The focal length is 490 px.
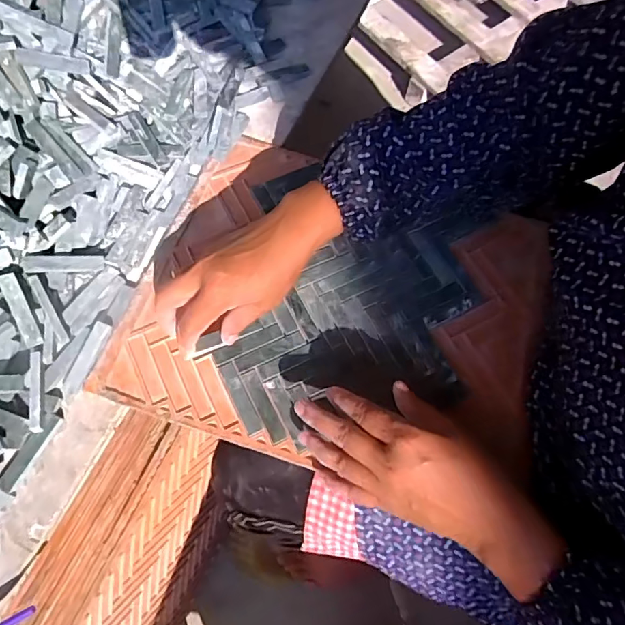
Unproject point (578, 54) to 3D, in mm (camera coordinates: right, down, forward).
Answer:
(166, -160, 306)

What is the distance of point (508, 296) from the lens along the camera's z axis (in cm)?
45.9

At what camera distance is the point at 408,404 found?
0.357 m

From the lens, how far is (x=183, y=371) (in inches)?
16.44

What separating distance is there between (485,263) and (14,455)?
0.437m

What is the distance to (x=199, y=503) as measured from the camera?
0.665 metres

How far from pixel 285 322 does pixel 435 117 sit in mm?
204

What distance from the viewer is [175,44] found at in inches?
20.27

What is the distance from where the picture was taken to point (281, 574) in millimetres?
763

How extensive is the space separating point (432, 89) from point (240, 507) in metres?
0.964

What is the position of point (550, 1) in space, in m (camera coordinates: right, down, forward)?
(0.586, -0.764, 1.212)

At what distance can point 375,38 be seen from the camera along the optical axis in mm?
1125

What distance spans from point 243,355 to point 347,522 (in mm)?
178

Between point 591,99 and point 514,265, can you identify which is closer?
point 591,99

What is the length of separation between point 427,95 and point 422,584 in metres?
0.997

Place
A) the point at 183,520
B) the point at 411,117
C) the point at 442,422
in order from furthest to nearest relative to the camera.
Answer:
the point at 183,520 → the point at 411,117 → the point at 442,422

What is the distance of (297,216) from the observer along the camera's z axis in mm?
371

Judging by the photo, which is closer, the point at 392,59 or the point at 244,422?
the point at 244,422

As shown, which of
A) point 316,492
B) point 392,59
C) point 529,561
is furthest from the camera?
point 392,59

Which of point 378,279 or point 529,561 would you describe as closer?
point 529,561

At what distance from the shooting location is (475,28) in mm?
1154

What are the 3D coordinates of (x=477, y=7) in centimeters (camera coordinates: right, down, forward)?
(41.5, -76.5, 123.8)

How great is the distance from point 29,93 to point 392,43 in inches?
35.61
